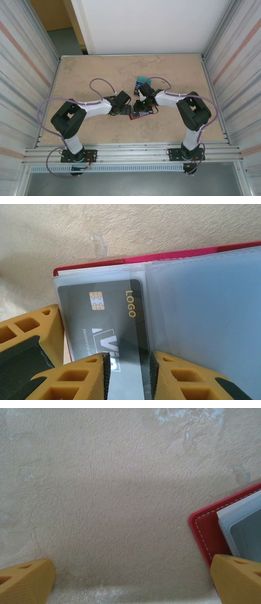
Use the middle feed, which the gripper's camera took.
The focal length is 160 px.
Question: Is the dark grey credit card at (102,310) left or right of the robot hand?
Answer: left

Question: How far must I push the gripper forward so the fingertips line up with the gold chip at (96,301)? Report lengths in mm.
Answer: approx. 12 mm

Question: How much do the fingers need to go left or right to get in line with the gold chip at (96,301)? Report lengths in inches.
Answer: left 0.8 in

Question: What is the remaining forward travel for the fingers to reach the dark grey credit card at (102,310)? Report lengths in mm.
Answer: approx. 10 mm

